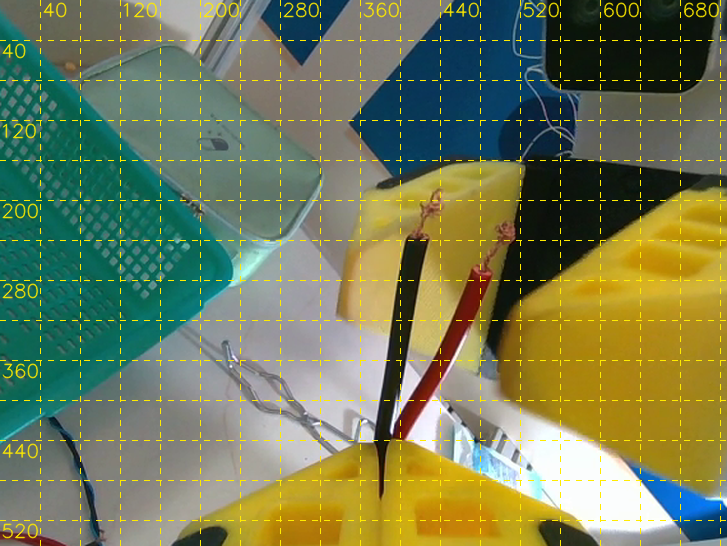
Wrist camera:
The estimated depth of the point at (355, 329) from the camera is 67 centimeters.
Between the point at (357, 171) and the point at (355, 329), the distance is 24 centimeters.
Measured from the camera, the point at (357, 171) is 75 centimeters away.
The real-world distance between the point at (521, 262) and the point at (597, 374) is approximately 8 centimeters.
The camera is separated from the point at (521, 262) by 14 centimeters.
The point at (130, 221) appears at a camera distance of 46 centimeters.
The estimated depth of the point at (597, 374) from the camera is 7 centimeters.
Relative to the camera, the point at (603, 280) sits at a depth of 7 centimeters.
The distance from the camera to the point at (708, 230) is 9 centimeters.
